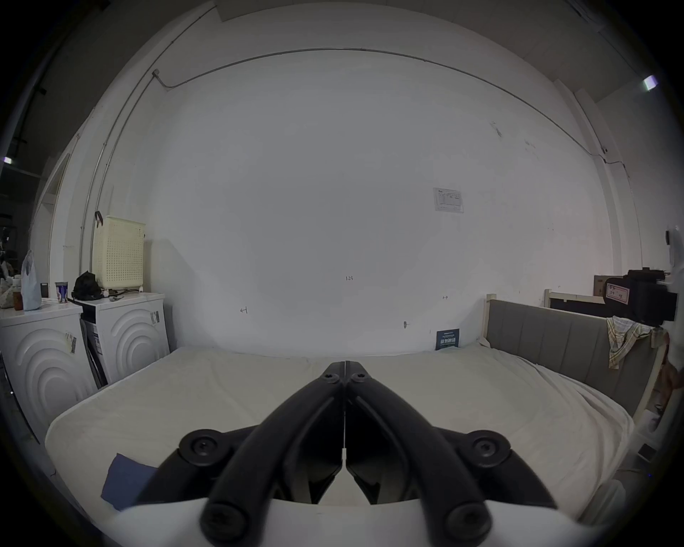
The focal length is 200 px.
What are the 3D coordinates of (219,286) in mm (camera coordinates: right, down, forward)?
(-781, 80, 1136)

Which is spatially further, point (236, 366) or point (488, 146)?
point (488, 146)

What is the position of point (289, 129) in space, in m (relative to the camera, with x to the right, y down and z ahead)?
(-0.361, -0.993, 1.136)

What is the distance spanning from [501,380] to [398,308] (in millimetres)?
704

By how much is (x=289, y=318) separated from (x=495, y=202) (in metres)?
1.677

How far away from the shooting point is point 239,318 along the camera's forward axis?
1139 mm

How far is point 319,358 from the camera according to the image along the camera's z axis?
1.081m

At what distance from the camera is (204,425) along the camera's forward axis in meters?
0.420

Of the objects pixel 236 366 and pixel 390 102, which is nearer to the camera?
pixel 236 366

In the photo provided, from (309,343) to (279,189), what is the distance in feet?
3.116

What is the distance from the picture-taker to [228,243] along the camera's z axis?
1138 millimetres

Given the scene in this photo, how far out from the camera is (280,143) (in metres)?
1.137

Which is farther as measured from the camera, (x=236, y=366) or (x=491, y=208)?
(x=491, y=208)

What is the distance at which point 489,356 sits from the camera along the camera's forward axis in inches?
34.70

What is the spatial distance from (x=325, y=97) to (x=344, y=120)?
293 mm

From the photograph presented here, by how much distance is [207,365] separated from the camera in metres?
0.824

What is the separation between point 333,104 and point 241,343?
69.72 inches

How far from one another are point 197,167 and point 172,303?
3.362 ft

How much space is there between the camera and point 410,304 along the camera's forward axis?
1.170 metres

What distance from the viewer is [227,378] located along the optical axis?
2.437 ft

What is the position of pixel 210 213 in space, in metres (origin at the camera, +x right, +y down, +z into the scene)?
(-0.880, -0.408, 1.131)
